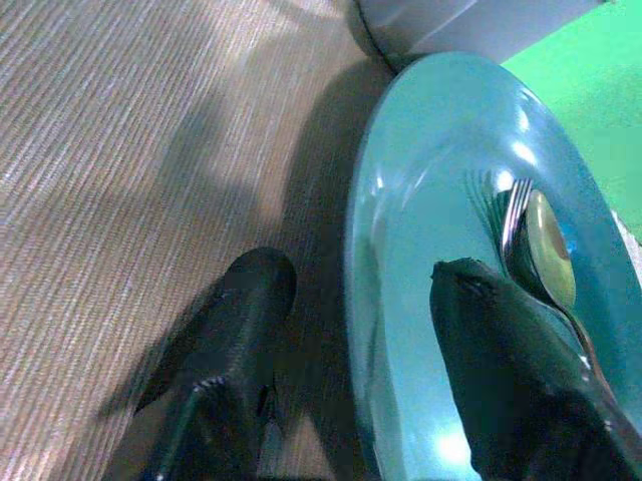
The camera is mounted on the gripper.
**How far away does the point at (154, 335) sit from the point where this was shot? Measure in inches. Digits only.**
3

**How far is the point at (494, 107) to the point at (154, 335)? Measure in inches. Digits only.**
6

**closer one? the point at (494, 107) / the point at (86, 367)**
point at (86, 367)

